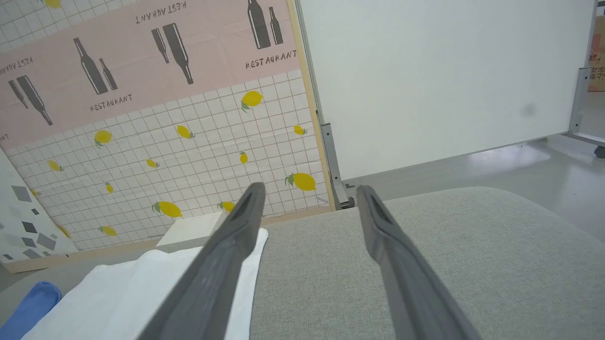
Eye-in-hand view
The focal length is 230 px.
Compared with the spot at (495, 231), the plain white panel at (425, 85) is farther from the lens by 25.4 in.
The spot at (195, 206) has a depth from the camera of 39.4 in.
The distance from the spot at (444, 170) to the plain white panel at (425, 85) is 17.2 in.
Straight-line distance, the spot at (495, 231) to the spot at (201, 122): 34.3 in.
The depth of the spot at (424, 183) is 43.1 in.
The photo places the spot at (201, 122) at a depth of 33.4 in.
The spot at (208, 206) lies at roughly 39.4 in from the camera.
